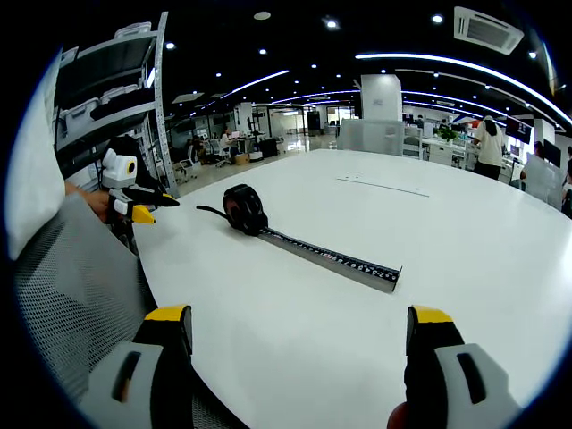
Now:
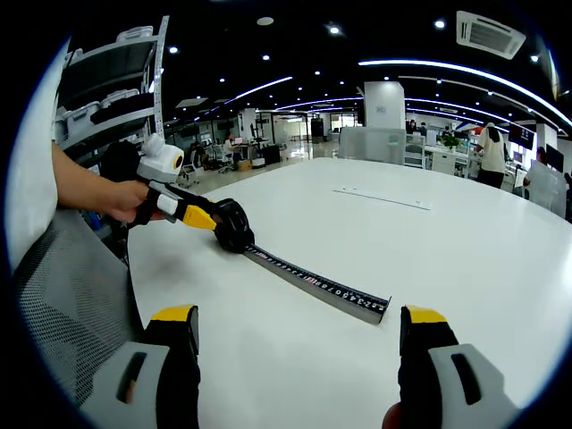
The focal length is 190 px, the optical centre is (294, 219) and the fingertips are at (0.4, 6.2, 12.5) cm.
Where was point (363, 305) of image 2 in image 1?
[377, 276]
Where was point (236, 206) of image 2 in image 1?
[251, 191]
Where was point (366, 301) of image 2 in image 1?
[380, 272]
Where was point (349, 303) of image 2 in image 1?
[364, 274]
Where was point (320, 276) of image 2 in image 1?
[335, 252]
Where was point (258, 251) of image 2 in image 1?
[273, 233]
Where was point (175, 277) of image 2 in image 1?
[189, 260]
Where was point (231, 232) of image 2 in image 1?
[245, 216]
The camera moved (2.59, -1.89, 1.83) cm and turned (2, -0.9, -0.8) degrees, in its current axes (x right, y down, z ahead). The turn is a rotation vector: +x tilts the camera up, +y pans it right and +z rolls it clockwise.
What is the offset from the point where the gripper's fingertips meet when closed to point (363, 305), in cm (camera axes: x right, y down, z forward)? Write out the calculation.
Same point in image 1: (377, 276)
Lens distortion: too large to triangulate
Depth ≈ 18.4 cm
Right of the camera ≈ 7.7 cm
Down from the camera ≈ 9.6 cm
From the fingertips = (right, down, depth) − fingertips = (7.7, 9.6, 18.4) − (0.4, 6.2, 12.5) = (7.3, 3.4, 5.9) cm
Between the fingers? no
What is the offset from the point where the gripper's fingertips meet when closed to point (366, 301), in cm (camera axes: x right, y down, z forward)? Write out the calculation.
Same point in image 1: (380, 272)
Lens distortion: too large to triangulate
Depth ≈ 18.9 cm
Right of the camera ≈ 8.2 cm
Down from the camera ≈ 9.3 cm
From the fingertips = (right, down, depth) − fingertips = (8.2, 9.3, 18.9) − (0.4, 6.2, 12.5) = (7.8, 3.1, 6.4) cm
Between the fingers? no
